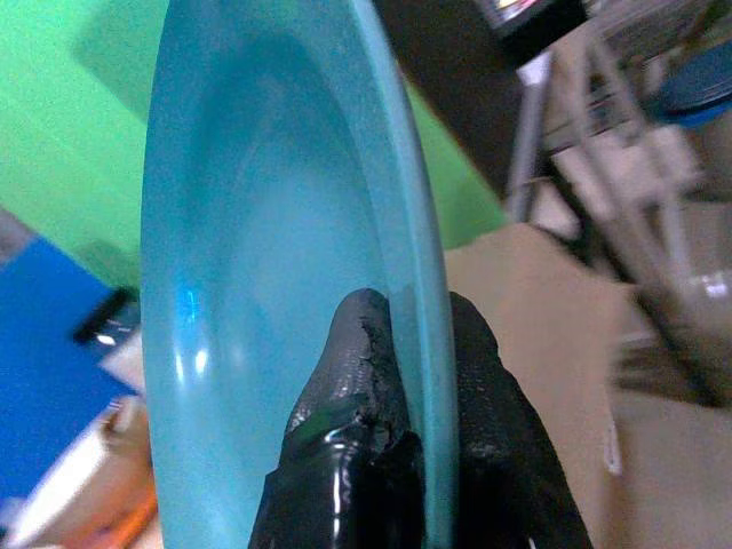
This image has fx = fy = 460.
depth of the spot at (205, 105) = 15.8 cm
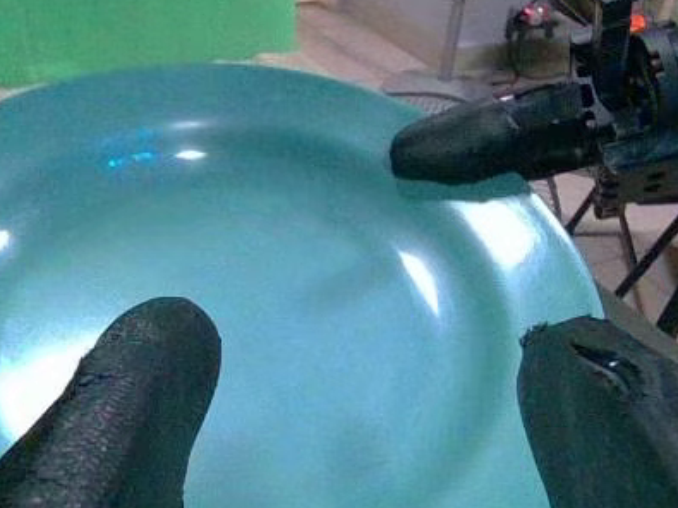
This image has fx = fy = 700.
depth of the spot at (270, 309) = 23.0 cm
